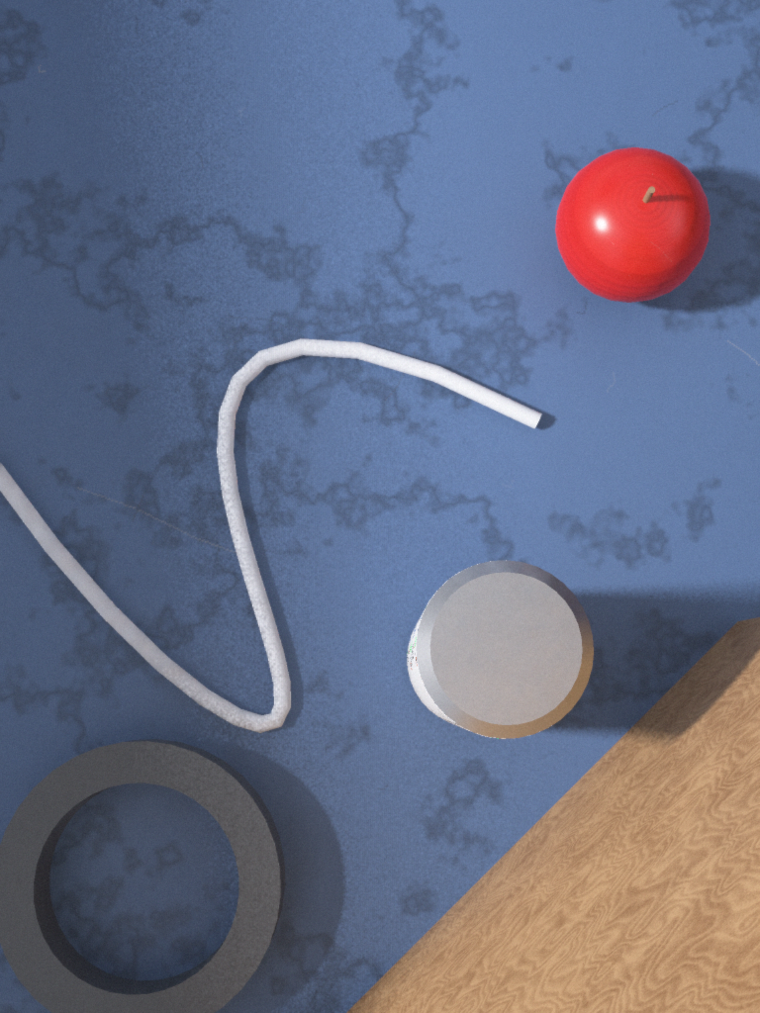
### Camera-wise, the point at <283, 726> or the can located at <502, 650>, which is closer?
the can located at <502, 650>

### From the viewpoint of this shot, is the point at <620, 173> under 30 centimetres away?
no

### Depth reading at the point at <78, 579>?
51.8 centimetres

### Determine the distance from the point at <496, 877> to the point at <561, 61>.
33.5 centimetres

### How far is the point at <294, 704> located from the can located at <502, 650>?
15.2 centimetres

